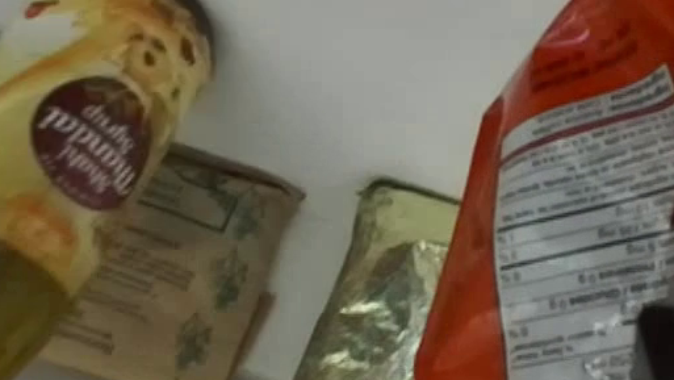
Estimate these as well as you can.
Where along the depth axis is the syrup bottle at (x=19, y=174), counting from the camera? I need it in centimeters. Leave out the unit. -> 37.8
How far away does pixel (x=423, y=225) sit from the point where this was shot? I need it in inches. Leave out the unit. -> 18.8
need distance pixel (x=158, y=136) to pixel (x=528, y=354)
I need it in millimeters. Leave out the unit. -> 262
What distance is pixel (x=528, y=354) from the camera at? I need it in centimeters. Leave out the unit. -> 18.9
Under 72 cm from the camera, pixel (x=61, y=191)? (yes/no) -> yes
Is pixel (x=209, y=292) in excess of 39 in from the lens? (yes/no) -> no
